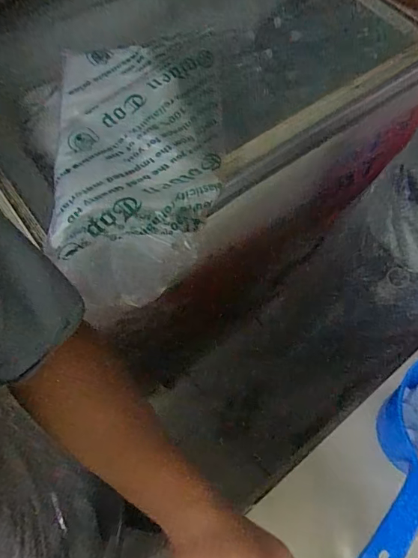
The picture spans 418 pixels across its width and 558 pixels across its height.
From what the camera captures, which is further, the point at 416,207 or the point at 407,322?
the point at 407,322

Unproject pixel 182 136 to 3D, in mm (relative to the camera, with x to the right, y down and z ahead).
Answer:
(-41, -222, 671)

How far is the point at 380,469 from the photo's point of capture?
0.560m

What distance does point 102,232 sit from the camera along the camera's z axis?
0.560 m

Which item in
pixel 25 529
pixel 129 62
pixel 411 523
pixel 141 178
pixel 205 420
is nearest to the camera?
pixel 25 529

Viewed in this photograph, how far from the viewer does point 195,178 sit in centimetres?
61.4

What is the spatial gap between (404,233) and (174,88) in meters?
0.418

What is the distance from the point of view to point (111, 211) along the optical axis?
0.567 m

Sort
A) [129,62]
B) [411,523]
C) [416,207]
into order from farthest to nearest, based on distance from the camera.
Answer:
[129,62], [416,207], [411,523]

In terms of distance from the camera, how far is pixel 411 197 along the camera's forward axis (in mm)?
552

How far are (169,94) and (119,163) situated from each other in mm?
151

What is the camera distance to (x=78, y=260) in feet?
1.884

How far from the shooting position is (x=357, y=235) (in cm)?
64.1

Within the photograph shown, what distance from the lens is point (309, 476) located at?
1.944 ft

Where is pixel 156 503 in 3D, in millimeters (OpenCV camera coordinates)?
(-45, 193, 370)

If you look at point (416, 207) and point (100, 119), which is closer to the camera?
point (416, 207)

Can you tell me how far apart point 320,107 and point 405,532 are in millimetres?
644

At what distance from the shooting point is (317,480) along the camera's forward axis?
0.588 m

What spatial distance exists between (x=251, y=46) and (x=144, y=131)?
841 millimetres

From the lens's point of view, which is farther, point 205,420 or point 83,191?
point 205,420

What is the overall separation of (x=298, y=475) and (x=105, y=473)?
0.318 metres

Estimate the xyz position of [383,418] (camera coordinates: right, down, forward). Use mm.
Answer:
(228, 182, 566)

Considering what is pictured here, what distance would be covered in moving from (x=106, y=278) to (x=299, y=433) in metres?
0.611
